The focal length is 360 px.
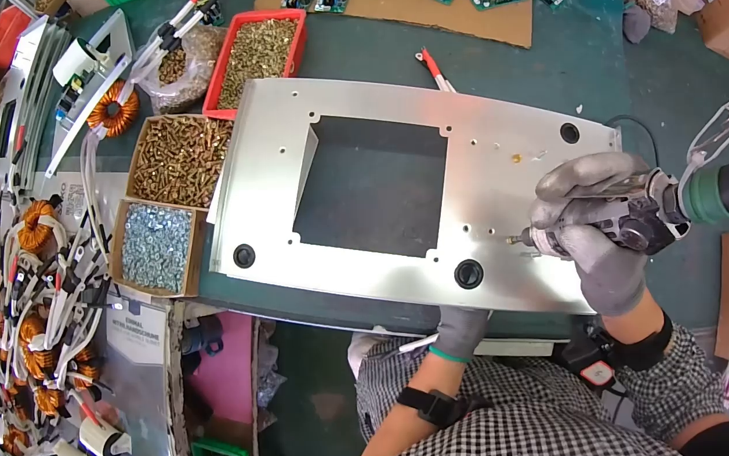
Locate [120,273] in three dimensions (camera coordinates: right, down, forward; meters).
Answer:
(-0.437, 0.078, 0.523)

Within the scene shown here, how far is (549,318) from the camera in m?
0.48

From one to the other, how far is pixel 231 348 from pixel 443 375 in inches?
29.53

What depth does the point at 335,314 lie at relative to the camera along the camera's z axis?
0.49m

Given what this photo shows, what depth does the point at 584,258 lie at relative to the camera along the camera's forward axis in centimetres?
17.5

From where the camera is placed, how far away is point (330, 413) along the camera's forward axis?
130.7 cm

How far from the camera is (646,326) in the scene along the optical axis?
21.5 cm

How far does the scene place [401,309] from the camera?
49.4cm

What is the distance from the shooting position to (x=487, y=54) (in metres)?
0.53

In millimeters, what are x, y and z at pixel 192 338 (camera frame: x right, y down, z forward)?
(-419, 261, 759)

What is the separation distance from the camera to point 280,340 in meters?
1.19

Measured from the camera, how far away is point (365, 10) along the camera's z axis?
547 mm

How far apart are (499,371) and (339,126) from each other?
1.398 feet

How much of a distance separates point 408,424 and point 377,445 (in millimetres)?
43

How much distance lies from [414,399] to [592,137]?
0.36 metres

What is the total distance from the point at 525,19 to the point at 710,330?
28.51 inches

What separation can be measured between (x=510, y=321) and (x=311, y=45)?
54.5 cm

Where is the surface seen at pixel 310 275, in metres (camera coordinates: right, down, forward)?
(-0.056, 0.049, 0.366)
